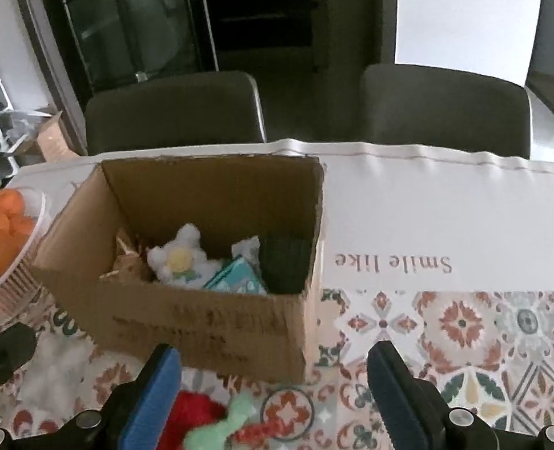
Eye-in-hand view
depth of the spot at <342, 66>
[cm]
148.0cm
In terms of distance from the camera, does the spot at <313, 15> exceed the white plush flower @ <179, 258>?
yes
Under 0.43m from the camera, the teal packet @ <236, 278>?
yes
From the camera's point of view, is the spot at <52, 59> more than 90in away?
no
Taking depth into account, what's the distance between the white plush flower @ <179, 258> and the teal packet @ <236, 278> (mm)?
74mm
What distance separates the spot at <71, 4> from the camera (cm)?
118.1cm
